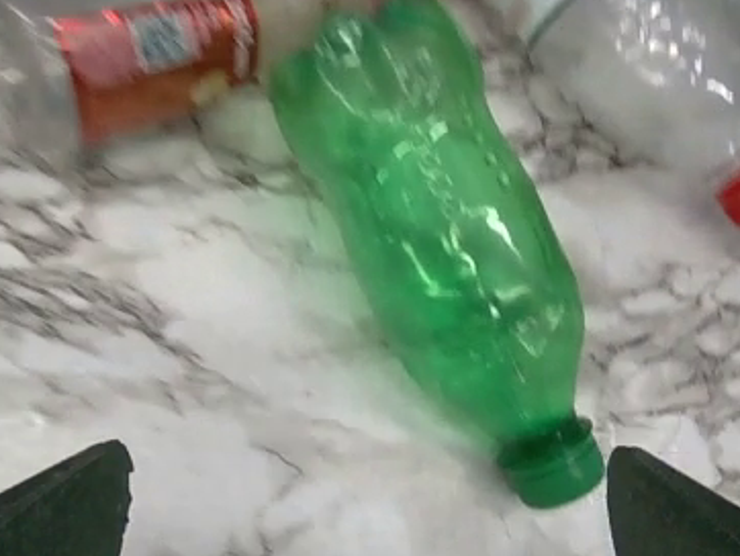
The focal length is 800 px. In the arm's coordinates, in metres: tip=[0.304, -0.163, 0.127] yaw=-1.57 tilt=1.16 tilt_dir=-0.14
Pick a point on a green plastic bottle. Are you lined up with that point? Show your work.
Green plastic bottle: at (385, 119)
Going straight down, the gripper lands at: (275, 512)
Offset right in the image ~ 0.016 m
Offset up in the image ~ 0.102 m
Image right, in the arm's axes = (cos(yaw), sin(yaw)) = (cos(-1.57), sin(-1.57)) = (0.001, -1.000)
Image up, in the arm's axes = (-sin(yaw), cos(yaw)) = (1.000, 0.001)
Move = offset right * image right + offset up * image up = 0.016 * (0.001, -1.000) + 0.102 * (1.000, 0.001) = (0.102, -0.016) m
New position = tip + move = (0.304, -0.163) + (0.102, -0.016) = (0.406, -0.179) m
Distance to move = sqrt(0.102**2 + (-0.016)**2) = 0.103 m
Lined up (within 0.02 m)? 0.103 >= 0.02, so no
